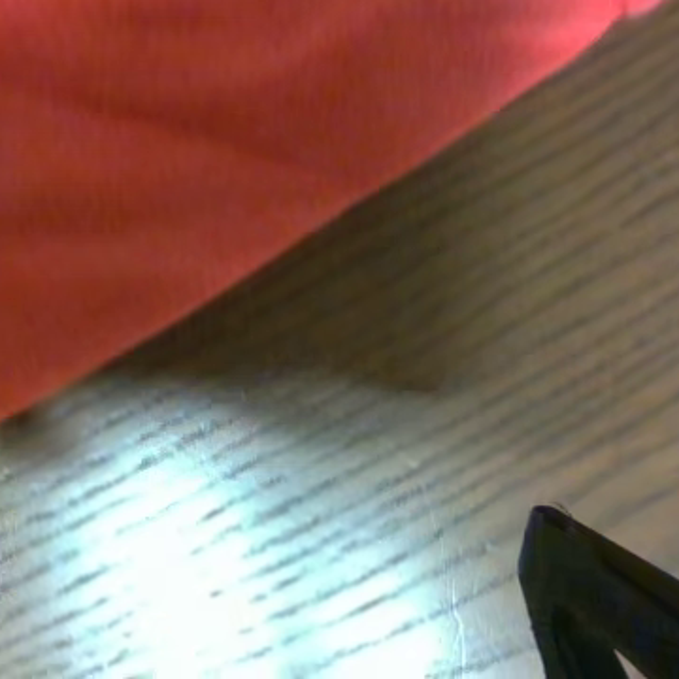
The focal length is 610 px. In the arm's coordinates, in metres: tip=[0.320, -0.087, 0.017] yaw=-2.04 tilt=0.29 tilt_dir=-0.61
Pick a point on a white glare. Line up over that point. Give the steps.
White glare: at (210, 557)
Spot straight below the gripper: (246, 488)
Error right in the image ≈ -0.007 m
Error up in the image ≈ -0.015 m
Image right, in the arm's axes = (cos(yaw), sin(yaw)) = (cos(-2.04), sin(-2.04)) = (-0.452, -0.892)
Image up, in the arm's axes = (-sin(yaw), cos(yaw)) = (0.892, -0.452)
Move = error right × image right + error up × image up = -0.007 × (-0.452, -0.892) + (-0.015) × (0.892, -0.452) = (-0.010, 0.013) m
Goal = tip + move = (0.320, -0.087) + (-0.010, 0.013) = (0.310, -0.074) m
Distance to move = √((-0.010)² + 0.013²) = 0.016 m
Lined up before the move (within 0.02 m)? 0.016 < 0.02, so yes
